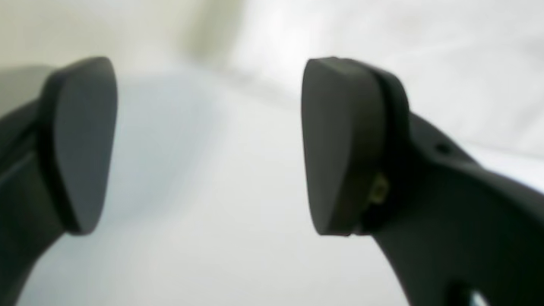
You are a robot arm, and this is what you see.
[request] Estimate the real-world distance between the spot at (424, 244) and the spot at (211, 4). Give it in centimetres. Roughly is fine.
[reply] 9 cm
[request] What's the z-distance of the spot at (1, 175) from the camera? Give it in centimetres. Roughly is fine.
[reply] 7 cm
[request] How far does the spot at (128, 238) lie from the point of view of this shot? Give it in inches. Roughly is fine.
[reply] 5 in
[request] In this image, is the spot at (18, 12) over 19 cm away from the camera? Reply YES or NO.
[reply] NO
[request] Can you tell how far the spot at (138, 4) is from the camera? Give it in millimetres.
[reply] 120 mm
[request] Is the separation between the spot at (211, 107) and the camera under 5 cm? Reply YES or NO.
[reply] NO
